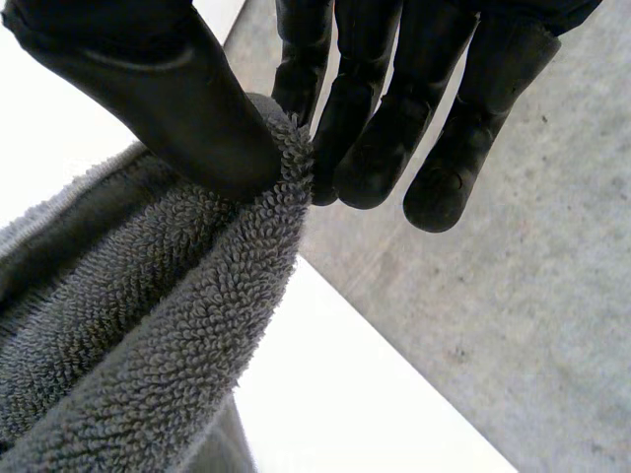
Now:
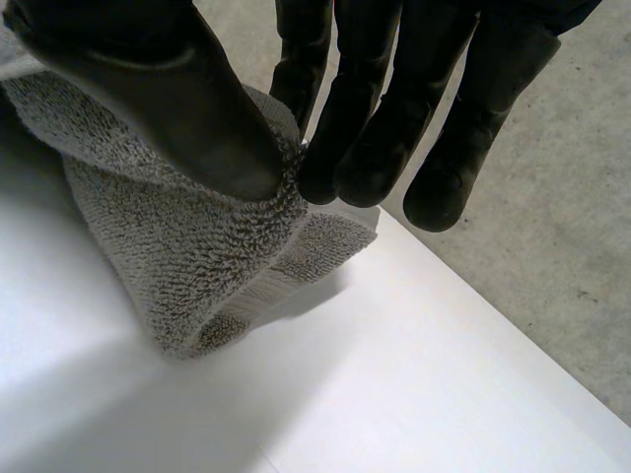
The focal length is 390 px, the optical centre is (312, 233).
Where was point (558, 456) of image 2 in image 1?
out of view
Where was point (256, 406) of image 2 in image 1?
out of view
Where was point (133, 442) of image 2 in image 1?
out of view
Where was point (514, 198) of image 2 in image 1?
[512, 334]
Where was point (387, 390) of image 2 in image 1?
out of view
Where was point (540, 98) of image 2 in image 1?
[533, 233]
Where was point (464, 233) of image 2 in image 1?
[463, 366]
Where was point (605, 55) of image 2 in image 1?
[595, 197]
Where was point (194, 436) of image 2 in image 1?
out of view
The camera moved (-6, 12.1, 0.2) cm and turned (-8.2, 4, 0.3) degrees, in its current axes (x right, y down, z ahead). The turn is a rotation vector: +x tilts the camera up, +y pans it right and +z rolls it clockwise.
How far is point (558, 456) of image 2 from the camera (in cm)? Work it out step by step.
Match in image 1: out of view, so can't triangulate
Depth by eye ≈ 36.9 cm
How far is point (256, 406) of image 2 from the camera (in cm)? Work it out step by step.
Match in image 1: out of view, so can't triangulate
Depth by eye ≈ 21.1 cm
